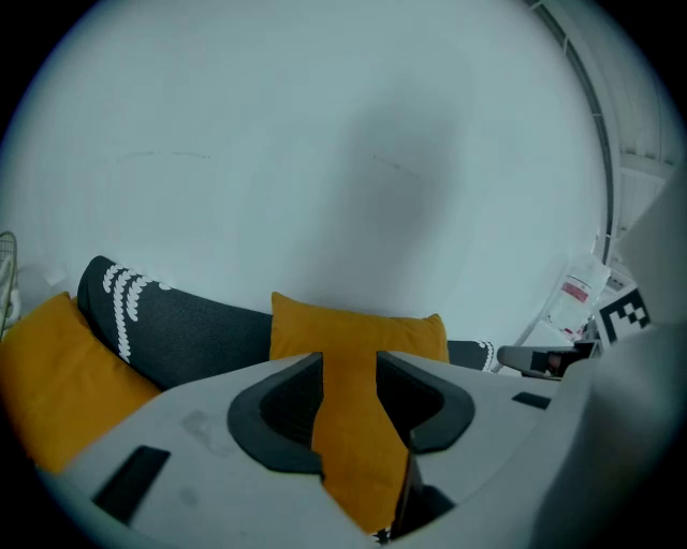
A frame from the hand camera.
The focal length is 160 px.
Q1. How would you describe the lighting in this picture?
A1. Dim and cool-toned, with soft shadows.

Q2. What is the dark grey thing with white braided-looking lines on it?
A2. It looks like a dark grey cushion with a raised white pattern.

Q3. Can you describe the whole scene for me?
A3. A wide fisheye view looks past a pale gripper with black fingertips toward mustard-yellow and dark grey cushions in front of a plain, light wall. A black-and-white square marker and a white item with a red label are off to the right, and part of a wire-like object shows at the left edge.

Q4. what is distance of the cushion at (x=359, y=327) to the camera
No need to be exact.
A4. 0.26 m

